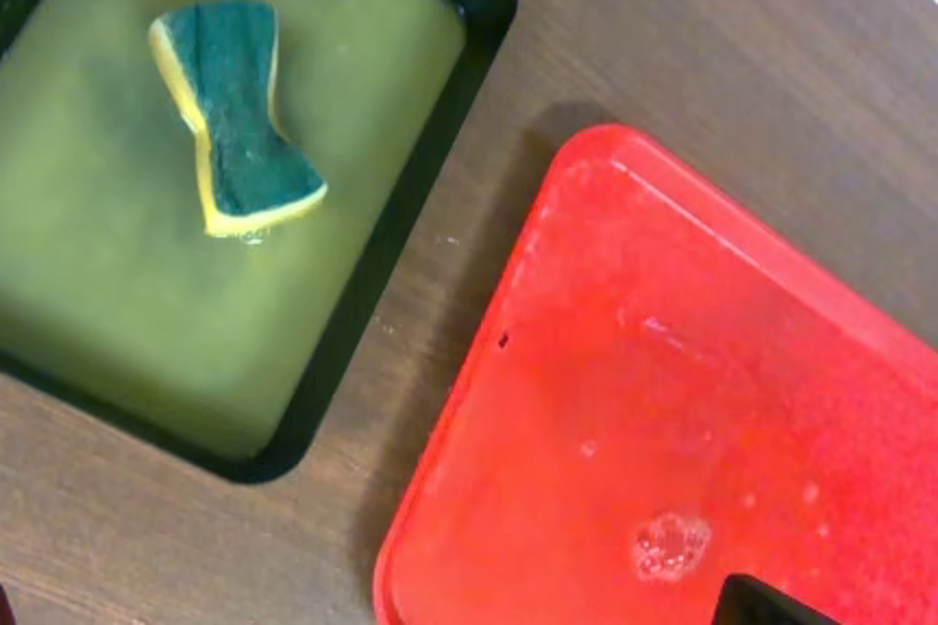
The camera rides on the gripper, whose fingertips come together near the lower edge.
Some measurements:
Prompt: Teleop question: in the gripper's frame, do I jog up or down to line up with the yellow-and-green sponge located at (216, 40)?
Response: up

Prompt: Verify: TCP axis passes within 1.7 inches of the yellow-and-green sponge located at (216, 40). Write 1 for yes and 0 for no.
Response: 0

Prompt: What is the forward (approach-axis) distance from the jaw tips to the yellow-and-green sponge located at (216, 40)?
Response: 25.1 centimetres

